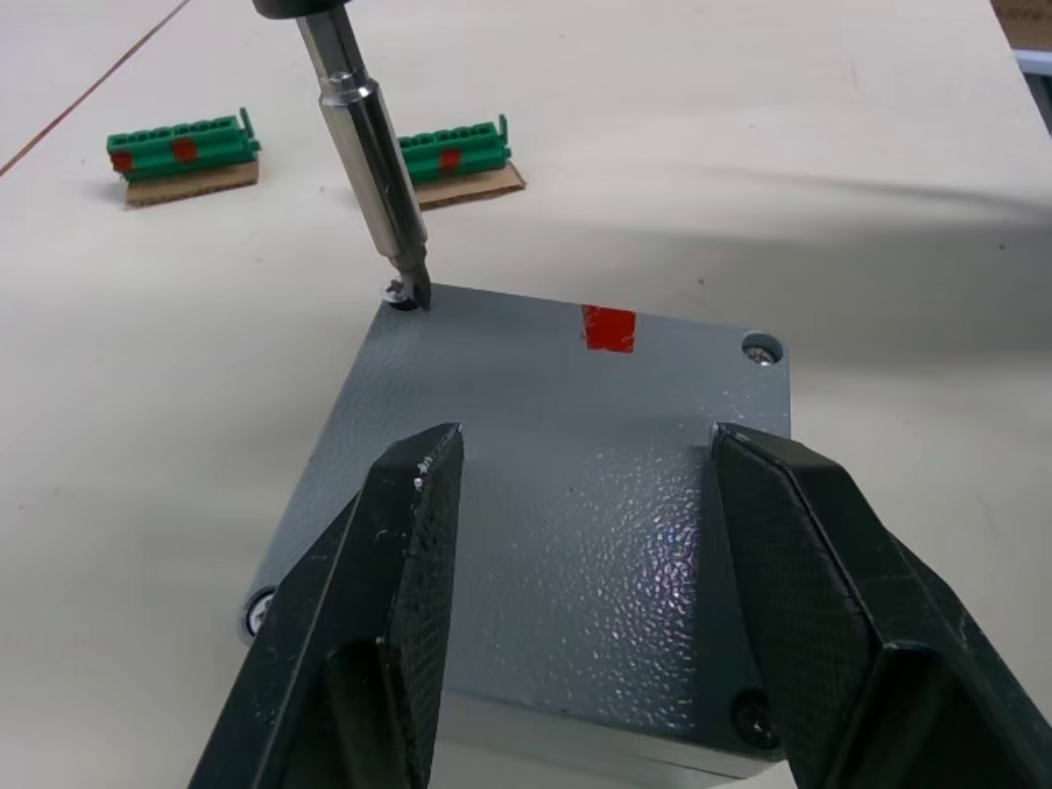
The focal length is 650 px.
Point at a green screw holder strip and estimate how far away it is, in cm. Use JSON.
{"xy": [181, 148], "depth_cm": 22.5}
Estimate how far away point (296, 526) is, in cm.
9.0
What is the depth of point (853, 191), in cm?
23.7
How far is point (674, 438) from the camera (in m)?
0.108
